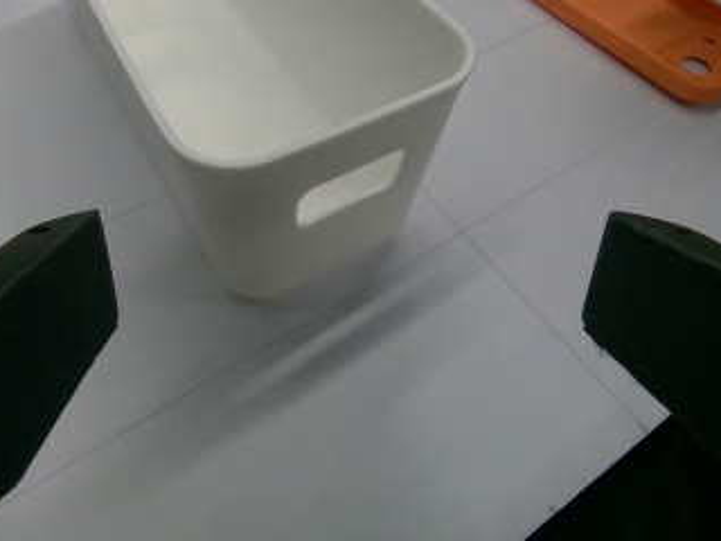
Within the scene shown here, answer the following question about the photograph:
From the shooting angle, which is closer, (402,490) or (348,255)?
(402,490)

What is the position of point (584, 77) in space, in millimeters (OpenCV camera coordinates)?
(129, -112, 294)

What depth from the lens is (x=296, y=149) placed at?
123mm

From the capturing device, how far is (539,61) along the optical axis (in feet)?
0.976

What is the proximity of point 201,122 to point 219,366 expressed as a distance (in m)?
0.133

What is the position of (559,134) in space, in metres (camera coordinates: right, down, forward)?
(0.105, -0.073, 0.269)

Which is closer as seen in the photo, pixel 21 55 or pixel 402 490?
pixel 402 490

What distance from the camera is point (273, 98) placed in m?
0.260

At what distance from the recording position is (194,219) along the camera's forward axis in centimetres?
17.7

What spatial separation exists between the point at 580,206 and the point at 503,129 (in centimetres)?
5.7

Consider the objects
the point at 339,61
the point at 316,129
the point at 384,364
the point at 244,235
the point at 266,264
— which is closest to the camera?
the point at 244,235

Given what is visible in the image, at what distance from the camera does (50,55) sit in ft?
0.869

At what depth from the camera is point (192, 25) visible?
0.934ft

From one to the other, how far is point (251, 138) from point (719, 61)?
278mm

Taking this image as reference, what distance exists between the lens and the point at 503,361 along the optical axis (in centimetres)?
20.1

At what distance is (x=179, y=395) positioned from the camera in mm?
179

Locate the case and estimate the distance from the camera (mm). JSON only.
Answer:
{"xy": [672, 34], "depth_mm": 315}

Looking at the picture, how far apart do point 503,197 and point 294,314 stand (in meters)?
0.119
